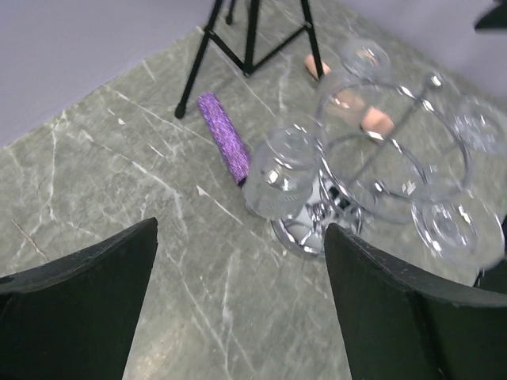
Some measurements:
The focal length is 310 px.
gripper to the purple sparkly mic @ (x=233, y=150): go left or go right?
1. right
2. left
2. left
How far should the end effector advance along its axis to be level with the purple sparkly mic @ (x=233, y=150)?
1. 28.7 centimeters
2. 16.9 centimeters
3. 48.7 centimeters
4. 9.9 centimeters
1. 28.7 centimeters
